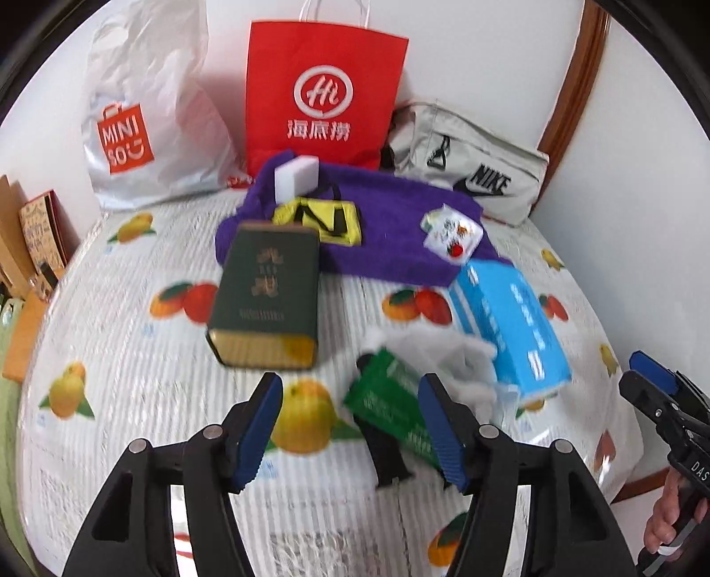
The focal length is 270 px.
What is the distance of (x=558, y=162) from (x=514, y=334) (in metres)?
0.660

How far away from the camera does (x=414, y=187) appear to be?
0.418 meters

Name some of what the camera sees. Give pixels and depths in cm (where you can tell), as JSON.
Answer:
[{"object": "dark green box", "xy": [266, 298], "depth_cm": 18.7}, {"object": "desk", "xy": [133, 355], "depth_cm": 19.4}, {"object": "white foam block", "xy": [295, 178], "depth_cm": 31.5}, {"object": "purple towel", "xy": [391, 231], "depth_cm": 36.1}, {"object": "stiff red paper bag", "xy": [324, 93], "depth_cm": 30.4}, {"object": "yellow fabric pouch", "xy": [320, 220]}]

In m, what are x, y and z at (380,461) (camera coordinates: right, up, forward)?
(0.023, -0.119, 0.186)

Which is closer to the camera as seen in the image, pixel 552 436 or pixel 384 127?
pixel 552 436

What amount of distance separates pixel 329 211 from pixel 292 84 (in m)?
0.208

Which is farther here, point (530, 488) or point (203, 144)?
point (203, 144)

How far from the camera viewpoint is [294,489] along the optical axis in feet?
0.537

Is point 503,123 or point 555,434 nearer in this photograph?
point 555,434

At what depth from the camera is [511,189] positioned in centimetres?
42.2

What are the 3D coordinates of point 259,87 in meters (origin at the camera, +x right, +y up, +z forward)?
(-0.129, 0.315, 0.277)

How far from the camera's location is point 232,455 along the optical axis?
65mm

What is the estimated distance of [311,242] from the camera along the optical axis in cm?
23.1

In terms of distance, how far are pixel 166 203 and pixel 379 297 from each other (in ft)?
1.140

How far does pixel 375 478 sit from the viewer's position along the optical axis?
0.179 m

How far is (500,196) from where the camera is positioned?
0.430 meters

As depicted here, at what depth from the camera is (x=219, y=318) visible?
172mm

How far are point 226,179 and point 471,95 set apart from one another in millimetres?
531
